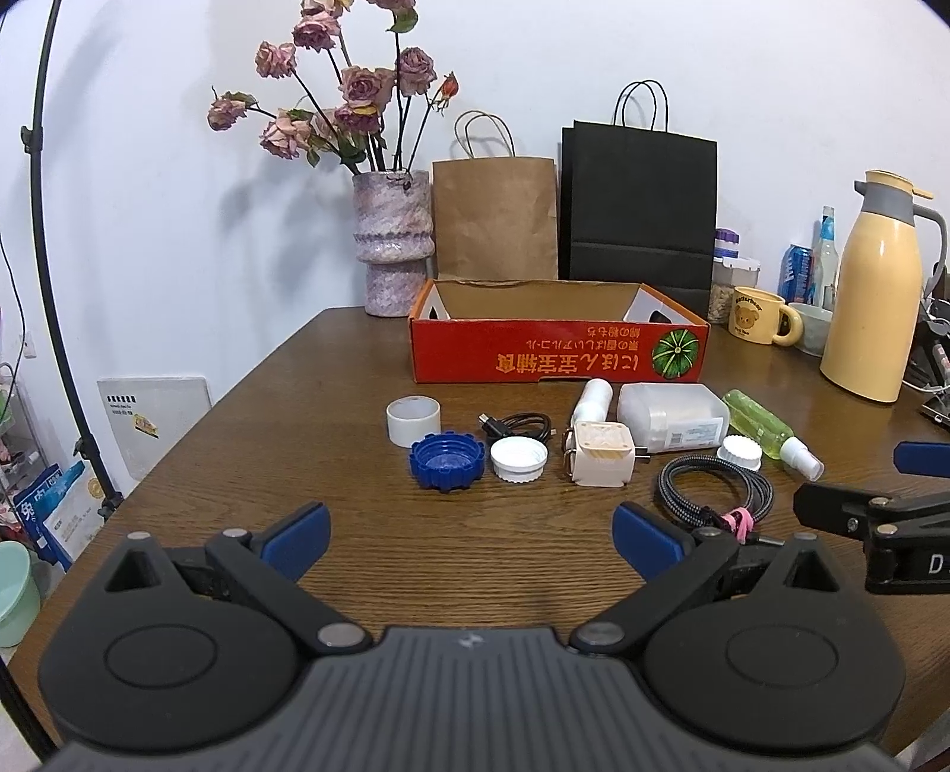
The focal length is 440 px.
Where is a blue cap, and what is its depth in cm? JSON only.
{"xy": [446, 462], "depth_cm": 31.2}
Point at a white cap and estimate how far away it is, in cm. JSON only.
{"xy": [743, 451], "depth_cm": 31.0}
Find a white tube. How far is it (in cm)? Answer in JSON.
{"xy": [595, 400], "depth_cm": 37.0}
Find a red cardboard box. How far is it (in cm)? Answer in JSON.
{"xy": [469, 331], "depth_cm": 44.0}
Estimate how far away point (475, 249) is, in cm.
70.6
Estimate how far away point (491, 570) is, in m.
0.24
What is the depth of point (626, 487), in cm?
30.1
